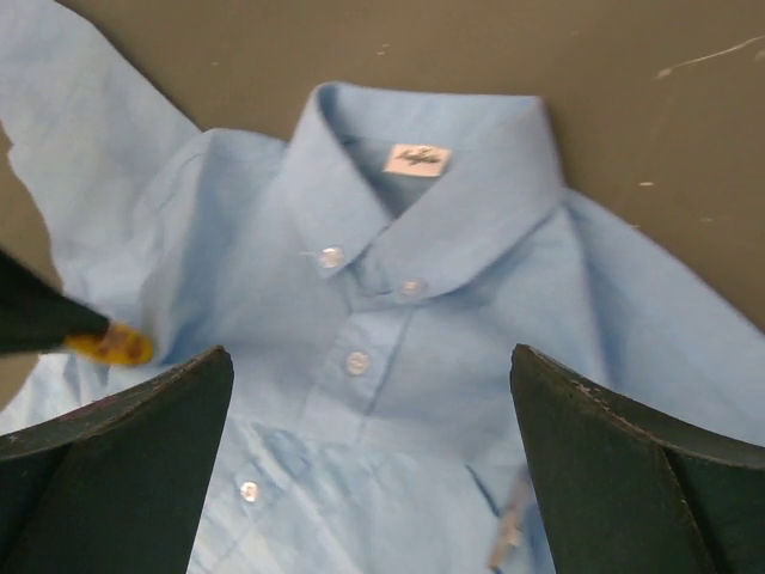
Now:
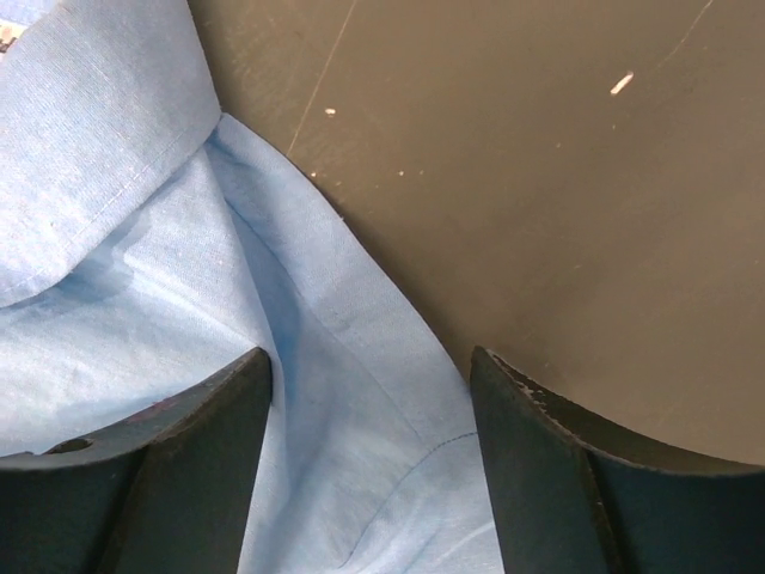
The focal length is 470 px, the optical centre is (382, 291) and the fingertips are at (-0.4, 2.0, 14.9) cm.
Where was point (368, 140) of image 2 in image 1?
[677, 199]
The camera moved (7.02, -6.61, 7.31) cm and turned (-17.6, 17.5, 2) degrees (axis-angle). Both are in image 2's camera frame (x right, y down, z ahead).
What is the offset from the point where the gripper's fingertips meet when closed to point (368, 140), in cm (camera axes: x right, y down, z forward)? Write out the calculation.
Match in image 1: (677, 199)
Lens distortion: small
With the camera's turn undone = (677, 199) rotated by (17.6, -17.5, -2) degrees = (519, 50)
Shift in x = 519 - 368 = 151 px
Pixels from centre = 519 - 382 = 137 px
Depth = (focal length × move right - pixels from centre × move ahead) / shift = (470 × 7.02 - 137 × 7.31) / 151 = (3299.4 - 1001.47) / 151 = 2297.93 / 151 = 15.2 cm
Right of the camera = (x - centre x) × depth / focal length = (368 - 382) × 15.2 / 470 = -0.5 cm
Down from the camera = (y - centre y) × depth / focal length = (140 - 291) × 15.2 / 470 = -4.9 cm
From the fingertips = (right, down, depth) - fingertips = (-0.5, -4.9, 15.2) - (-0.4, 2.0, 14.9) = (-0.1, -6.9, 0.3) cm
Between the fingers? no
